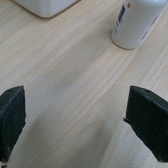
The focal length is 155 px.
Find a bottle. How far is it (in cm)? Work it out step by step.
Location: (135, 21)
Edges: (121, 8), (151, 27)
Size in pixels = √((151 - 121)² + (27 - 8)²) = 36 px
Actual size ≈ 3.1 cm
Distance = focal length · actual size / size in pixels = 155 · 3.1 / 36 = 13.3 cm
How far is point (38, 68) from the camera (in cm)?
14.3
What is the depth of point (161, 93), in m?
0.14
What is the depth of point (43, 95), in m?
0.13
